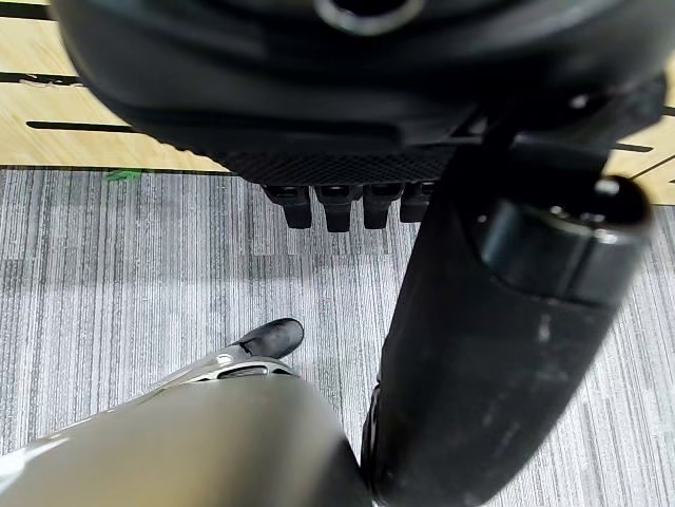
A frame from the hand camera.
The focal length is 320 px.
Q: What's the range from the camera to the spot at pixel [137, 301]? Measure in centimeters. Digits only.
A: 56.9
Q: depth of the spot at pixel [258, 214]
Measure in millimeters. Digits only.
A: 639
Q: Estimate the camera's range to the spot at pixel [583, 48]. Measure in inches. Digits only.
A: 1.7
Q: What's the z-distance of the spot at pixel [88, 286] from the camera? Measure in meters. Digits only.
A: 0.558
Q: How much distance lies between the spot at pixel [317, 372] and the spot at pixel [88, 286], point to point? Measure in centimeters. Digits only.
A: 43.6
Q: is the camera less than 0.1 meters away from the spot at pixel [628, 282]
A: yes
